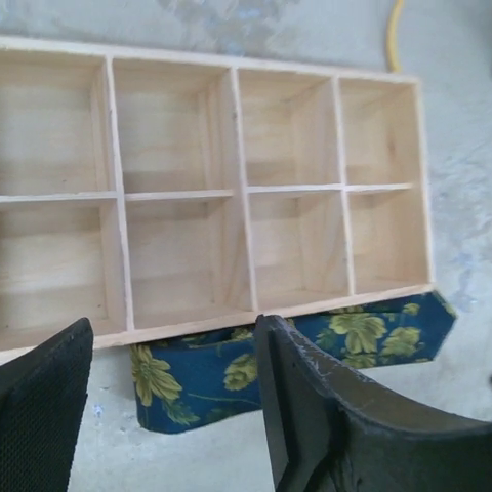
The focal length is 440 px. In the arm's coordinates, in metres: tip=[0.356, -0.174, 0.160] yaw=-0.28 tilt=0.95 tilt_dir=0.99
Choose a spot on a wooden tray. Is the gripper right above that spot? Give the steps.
Wooden tray: pixel (157, 197)
Going straight down, the gripper lands at: (115, 305)
Error right in the image ≈ 0.024 m
Error up in the image ≈ 0.064 m
Image right, in the arm's axes = (cos(yaw), sin(yaw)) = (cos(-0.28), sin(-0.28)) = (0.961, -0.276)
Image up, in the arm's axes = (-sin(yaw), cos(yaw)) = (0.276, 0.961)
Move = error right × image right + error up × image up = 0.024 × (0.961, -0.276) + 0.064 × (0.276, 0.961) = (0.041, 0.055) m
Target = tip + move = (0.356, -0.174) + (0.041, 0.055) = (0.397, -0.119) m
Distance to move = √(0.041² + 0.055²) = 0.069 m
Lined up (within 0.02 m)? 0.069 ≥ 0.02, so no
